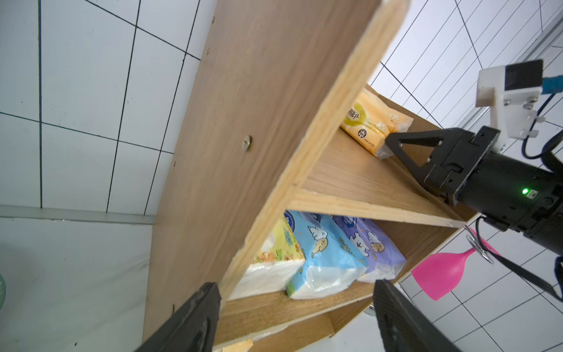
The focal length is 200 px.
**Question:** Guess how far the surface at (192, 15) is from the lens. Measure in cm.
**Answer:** about 25.8 cm

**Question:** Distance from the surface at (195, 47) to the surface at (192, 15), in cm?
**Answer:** about 3.5 cm

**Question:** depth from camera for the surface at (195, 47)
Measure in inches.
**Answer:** about 11.0 in

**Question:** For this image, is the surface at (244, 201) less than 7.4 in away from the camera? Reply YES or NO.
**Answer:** YES

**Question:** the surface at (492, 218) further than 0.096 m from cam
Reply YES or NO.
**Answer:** YES

